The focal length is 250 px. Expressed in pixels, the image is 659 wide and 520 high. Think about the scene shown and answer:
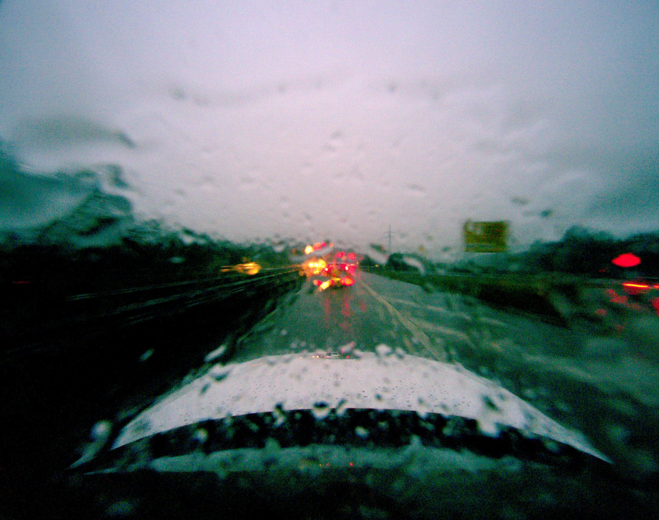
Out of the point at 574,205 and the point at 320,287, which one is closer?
the point at 574,205

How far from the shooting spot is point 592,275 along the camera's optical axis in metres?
6.84

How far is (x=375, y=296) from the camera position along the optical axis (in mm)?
10370

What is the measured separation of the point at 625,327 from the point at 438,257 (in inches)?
437

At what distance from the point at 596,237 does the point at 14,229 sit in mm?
32428

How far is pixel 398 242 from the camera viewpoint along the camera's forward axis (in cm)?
1761

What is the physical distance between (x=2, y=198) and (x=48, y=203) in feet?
8.95

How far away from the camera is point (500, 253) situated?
14.0 meters

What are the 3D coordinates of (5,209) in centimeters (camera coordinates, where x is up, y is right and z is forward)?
(350, -2377, 1783)

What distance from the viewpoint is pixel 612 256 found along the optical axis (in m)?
6.68

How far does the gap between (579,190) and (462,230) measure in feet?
24.8

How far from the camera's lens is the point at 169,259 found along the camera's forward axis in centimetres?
2529

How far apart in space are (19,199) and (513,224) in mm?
40261

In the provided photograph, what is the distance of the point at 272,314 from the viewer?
716 cm

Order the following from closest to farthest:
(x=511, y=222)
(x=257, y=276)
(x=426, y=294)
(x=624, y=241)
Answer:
1. (x=624, y=241)
2. (x=257, y=276)
3. (x=511, y=222)
4. (x=426, y=294)

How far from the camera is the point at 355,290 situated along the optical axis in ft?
41.9

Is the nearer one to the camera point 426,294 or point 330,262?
point 330,262

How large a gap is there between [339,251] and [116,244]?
1855cm

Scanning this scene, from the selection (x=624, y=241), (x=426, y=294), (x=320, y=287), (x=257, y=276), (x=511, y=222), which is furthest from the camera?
(x=426, y=294)

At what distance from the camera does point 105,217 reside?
1048 inches

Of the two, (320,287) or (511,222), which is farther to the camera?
(511,222)

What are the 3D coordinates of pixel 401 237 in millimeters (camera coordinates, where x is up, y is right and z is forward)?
(1520, 4809, 17619)

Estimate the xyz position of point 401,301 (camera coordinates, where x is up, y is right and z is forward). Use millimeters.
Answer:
(-1575, 2543, 9272)
